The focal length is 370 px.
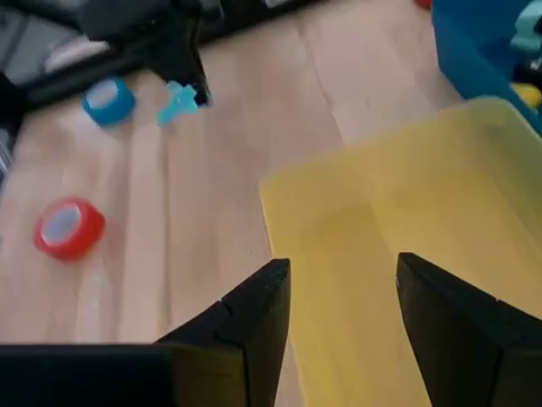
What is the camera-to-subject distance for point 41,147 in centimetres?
51.9

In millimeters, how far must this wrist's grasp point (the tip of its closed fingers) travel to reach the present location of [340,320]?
171

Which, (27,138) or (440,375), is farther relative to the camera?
(27,138)

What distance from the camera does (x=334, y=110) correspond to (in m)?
0.382

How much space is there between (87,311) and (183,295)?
0.095 m

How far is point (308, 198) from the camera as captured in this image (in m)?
0.289

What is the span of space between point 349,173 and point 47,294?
1.013 ft

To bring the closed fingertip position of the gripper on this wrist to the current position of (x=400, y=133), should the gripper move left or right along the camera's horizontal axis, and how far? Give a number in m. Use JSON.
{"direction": "right", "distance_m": 0.072}

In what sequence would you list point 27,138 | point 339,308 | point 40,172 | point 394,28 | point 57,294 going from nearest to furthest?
point 339,308 → point 57,294 → point 394,28 → point 40,172 → point 27,138

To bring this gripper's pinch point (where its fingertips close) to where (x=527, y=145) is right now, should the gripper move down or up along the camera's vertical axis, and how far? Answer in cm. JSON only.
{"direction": "up", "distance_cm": 5.8}

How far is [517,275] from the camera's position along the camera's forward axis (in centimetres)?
23.6

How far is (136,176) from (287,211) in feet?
0.702

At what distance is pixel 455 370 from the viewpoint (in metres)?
0.068

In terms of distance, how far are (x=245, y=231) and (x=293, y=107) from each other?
15.5cm

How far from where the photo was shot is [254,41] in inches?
19.75

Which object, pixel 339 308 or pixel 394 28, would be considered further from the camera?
pixel 394 28

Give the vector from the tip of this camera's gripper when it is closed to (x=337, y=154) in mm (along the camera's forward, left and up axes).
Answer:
(155, -27, 55)

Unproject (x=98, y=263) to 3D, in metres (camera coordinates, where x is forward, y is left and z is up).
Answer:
(0.371, 0.165, -0.059)

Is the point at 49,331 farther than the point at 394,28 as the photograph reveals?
No

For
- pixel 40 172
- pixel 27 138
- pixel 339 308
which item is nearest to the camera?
pixel 339 308

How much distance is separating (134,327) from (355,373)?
0.615 ft

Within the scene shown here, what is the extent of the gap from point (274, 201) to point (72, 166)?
319 mm

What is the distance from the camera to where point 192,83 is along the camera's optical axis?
318 mm

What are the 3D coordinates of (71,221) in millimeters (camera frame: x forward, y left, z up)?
(381, 196, -17)

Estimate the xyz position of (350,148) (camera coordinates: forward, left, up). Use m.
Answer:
(0.262, -0.058, 0.040)

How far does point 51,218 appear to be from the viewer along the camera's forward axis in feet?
1.284

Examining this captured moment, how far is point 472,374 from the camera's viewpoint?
0.204 feet
